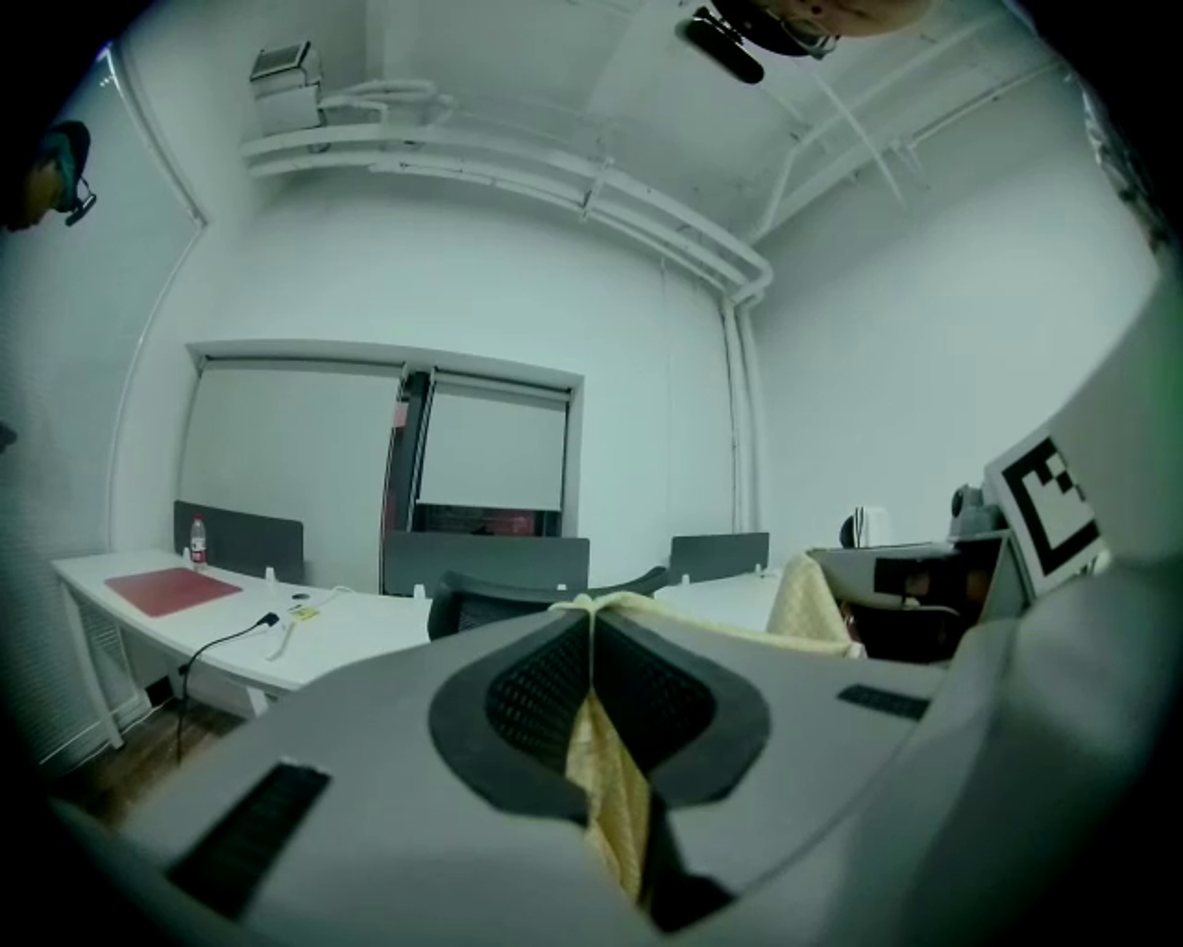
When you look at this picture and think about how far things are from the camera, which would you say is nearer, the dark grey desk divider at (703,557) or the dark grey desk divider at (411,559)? The dark grey desk divider at (411,559).
